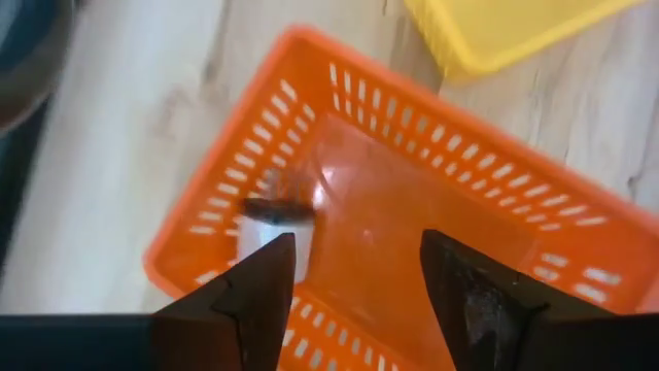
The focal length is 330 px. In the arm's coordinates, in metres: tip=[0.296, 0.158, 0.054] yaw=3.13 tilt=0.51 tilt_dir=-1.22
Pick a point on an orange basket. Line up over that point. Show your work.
Orange basket: pixel (408, 166)
Where the gripper would land: (376, 241)
Error right in the picture ≈ 0.018 m
Error up in the picture ≈ 0.038 m
Picture right, in the arm's axes = (cos(yaw), sin(yaw)) = (cos(3.13), sin(3.13)) = (-1.000, 0.012)
Picture up, in the arm's axes = (-sin(yaw), cos(yaw)) = (-0.012, -1.000)
Move = error right × picture right + error up × picture up = 0.018 × (-1.000, 0.012) + 0.038 × (-0.012, -1.000) = (-0.018, -0.038) m
Target = tip + move = (0.296, 0.158) + (-0.018, -0.038) = (0.278, 0.120) m
Length of the move = √((-0.018)² + (-0.038)²) = 0.042 m
Lined up before moving (within 0.02 m)? 0.042 ≥ 0.02, so no
